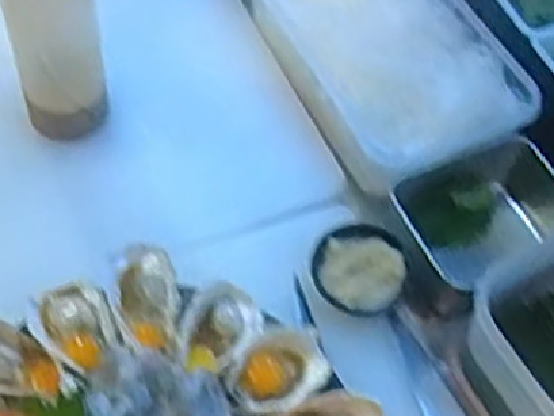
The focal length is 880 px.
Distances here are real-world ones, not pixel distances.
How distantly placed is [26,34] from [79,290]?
0.205 m

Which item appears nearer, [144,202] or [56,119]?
[56,119]

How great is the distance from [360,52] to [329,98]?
47 millimetres

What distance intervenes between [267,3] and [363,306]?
0.294 m

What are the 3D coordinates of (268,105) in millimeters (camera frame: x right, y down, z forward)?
(-8, -99, 843)

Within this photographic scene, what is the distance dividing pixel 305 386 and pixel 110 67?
1.380 feet

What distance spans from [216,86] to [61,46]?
0.211m

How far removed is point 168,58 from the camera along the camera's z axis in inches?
33.84

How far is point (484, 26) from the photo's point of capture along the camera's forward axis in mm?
782

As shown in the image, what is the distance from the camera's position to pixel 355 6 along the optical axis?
0.750 metres

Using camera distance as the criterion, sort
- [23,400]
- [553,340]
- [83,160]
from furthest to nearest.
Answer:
[83,160] > [553,340] > [23,400]

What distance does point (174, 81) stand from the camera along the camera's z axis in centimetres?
85.4

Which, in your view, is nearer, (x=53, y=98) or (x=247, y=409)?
(x=247, y=409)

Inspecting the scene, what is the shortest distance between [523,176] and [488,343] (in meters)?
0.198

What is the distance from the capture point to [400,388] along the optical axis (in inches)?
25.61

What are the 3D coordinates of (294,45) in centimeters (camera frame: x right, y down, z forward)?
(1.5, -14.2, 76.1)

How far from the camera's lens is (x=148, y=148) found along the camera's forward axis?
2.740ft

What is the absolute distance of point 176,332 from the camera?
0.563 meters

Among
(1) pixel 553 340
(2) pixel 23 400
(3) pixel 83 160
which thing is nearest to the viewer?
(2) pixel 23 400

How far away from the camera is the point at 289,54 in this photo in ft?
2.515

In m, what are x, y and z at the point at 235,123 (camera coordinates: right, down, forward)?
(-0.040, -0.080, 0.835)

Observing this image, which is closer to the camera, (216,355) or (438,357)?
(216,355)

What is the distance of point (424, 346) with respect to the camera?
689 mm
